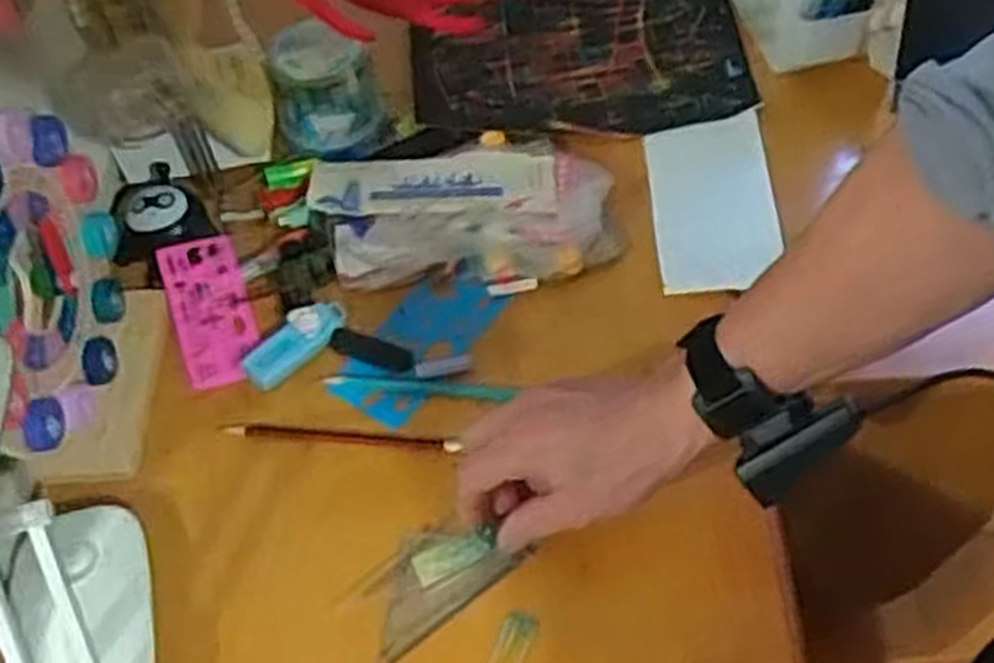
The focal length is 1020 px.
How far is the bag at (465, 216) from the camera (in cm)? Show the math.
Edge pixels: (307, 204), (614, 182)
True size across the view ≈ 21.9 cm
Apparent size = √((614 − 307)² + (204 − 182)²) = 308 px
Distance = focal length × true size ÷ apparent size = 1020 × 21.9 ÷ 308 = 72.5 cm
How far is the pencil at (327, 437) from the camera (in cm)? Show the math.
Edge pixels: (223, 428), (460, 446)
True size across the view ≈ 15.0 cm
Apparent size = √((460 − 223)² + (446 − 428)²) = 238 px
Distance = focal length × true size ÷ apparent size = 1020 × 15.0 ÷ 238 = 64.3 cm
